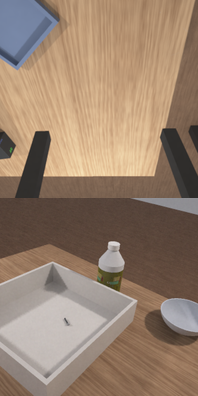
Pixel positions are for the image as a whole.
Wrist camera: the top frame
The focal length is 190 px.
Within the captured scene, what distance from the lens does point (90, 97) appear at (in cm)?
43.3

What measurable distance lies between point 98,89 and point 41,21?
6.90 inches

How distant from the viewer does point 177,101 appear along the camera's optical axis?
123.0 centimetres

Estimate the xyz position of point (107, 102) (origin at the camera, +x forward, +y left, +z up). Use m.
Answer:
(0.441, -0.021, -0.007)

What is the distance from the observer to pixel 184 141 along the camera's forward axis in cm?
148.5

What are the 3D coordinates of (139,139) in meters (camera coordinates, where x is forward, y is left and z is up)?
(0.523, -0.113, -0.112)

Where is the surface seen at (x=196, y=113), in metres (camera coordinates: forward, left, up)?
(1.294, -0.662, -0.100)

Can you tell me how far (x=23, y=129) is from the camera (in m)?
0.511

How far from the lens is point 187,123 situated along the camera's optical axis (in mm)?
1354

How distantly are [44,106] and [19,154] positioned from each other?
0.233m

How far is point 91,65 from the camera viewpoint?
381 mm

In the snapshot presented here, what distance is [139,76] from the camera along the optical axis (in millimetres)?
394

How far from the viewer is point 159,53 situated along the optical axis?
14.22 inches

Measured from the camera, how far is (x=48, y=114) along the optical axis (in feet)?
1.550
